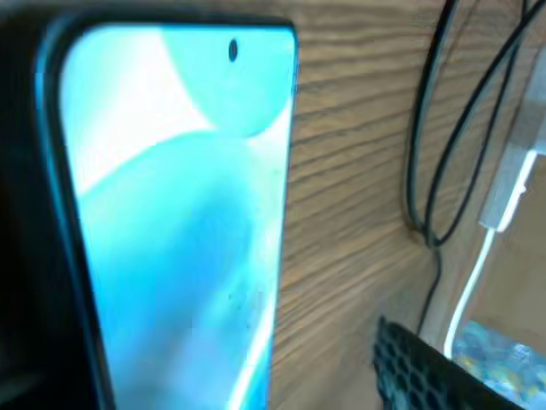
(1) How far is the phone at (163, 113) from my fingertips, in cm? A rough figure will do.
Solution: 6
